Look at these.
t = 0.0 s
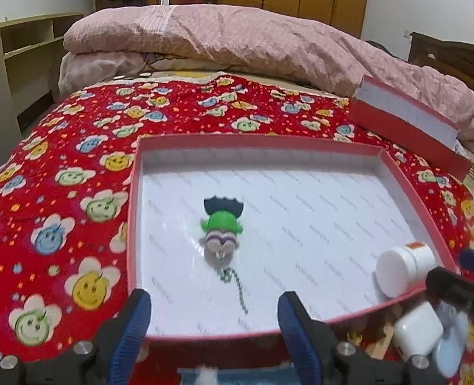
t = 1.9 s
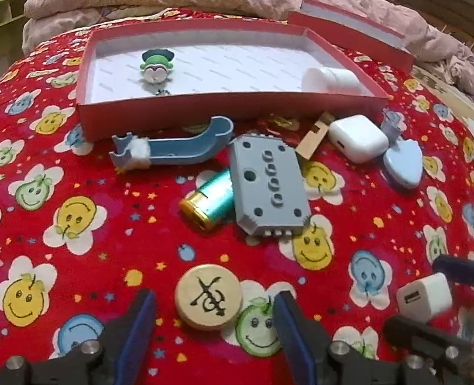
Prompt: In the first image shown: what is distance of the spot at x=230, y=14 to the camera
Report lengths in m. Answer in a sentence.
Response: The camera is 0.703 m from the spot at x=230, y=14.

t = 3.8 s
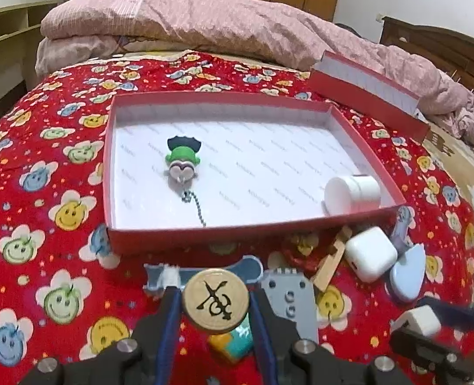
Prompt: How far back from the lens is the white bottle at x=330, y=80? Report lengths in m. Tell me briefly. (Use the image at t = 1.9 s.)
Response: 0.207 m or so.

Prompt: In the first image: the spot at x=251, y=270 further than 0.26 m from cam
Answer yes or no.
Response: no

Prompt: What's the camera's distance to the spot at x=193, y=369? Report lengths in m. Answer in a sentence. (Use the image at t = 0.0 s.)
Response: It's about 0.120 m away.

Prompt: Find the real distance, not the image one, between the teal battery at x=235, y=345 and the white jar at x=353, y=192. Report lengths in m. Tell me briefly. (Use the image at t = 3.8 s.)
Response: About 0.156 m.

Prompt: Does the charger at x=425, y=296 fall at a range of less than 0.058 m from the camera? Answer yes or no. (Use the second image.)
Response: no

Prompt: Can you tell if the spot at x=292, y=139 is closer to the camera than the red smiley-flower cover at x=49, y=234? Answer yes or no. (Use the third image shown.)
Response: no

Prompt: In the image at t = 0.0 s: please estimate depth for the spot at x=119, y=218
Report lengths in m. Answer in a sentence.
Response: The spot at x=119, y=218 sits about 0.199 m away.

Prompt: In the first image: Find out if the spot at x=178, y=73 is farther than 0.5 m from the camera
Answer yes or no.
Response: yes

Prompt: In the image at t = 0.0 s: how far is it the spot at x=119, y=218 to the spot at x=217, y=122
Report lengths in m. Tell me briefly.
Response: roughly 0.200 m

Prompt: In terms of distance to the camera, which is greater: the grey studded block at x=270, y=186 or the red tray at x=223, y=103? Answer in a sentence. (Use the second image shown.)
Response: The red tray sits farther back.

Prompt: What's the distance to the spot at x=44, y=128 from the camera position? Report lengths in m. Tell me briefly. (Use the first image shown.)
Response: 0.335 m.

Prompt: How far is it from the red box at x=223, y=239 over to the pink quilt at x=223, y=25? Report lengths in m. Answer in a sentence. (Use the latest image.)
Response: It's about 0.719 m.

